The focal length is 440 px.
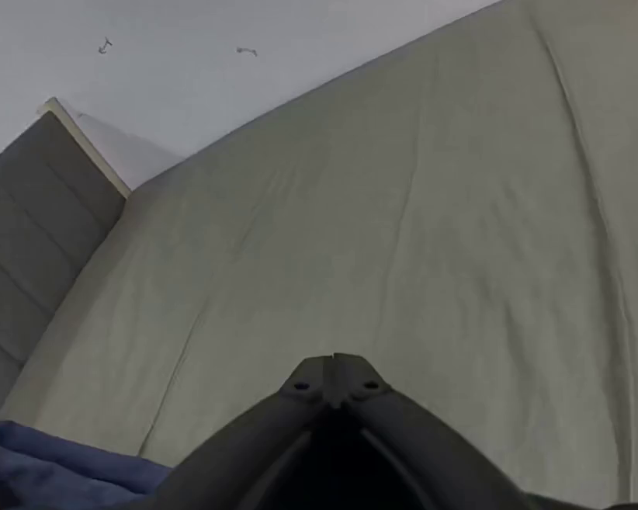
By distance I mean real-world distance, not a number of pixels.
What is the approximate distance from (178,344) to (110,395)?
133 mm

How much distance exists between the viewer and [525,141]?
1.558ft

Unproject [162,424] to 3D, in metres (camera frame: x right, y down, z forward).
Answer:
(-0.179, 0.201, 0.475)

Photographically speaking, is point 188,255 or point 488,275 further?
point 188,255

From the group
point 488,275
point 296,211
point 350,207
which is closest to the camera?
point 488,275

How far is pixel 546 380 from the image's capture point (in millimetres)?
291

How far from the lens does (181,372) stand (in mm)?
526

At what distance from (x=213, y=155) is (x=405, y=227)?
2.351 ft

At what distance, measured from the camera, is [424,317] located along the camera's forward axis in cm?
39.5

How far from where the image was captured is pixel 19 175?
94.4 centimetres

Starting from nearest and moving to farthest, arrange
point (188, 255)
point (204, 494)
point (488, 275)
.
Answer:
1. point (204, 494)
2. point (488, 275)
3. point (188, 255)

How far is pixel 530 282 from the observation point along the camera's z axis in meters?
0.354

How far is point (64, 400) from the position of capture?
62.8 cm

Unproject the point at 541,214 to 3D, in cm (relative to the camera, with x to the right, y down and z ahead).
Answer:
(21.6, -3.3, 39.3)

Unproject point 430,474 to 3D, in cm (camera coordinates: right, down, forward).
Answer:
(1.9, 3.9, 7.1)

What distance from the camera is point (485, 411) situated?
303 mm

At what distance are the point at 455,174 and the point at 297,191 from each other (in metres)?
0.271

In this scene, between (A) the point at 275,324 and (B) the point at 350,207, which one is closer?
(A) the point at 275,324

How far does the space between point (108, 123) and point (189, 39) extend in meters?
0.384

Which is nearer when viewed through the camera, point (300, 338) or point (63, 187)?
point (300, 338)

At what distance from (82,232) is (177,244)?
18.49 inches

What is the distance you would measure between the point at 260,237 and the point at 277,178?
161 mm

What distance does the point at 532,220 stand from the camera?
39.6 centimetres
